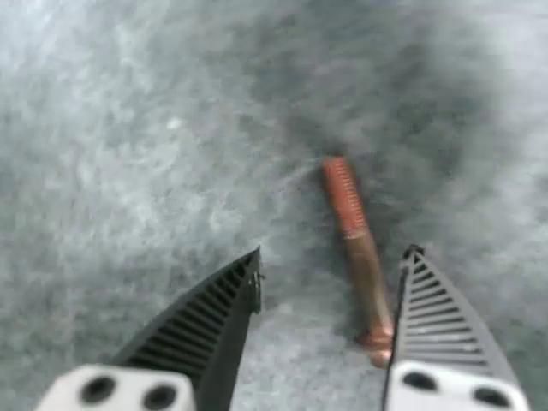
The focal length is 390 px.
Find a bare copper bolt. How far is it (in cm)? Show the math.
Location: (354, 241)
Opposite edges: (337, 156), (383, 365)
Size in pixels = √((383 - 337)² + (365 - 156)²) = 214 px
Actual size ≈ 7.5 cm
Depth = focal length × actual size / size in pixels = 390 × 7.5 / 214 = 13.7 cm
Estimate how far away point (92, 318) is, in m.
0.145
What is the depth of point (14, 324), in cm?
14.7
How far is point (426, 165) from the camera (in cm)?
13.7
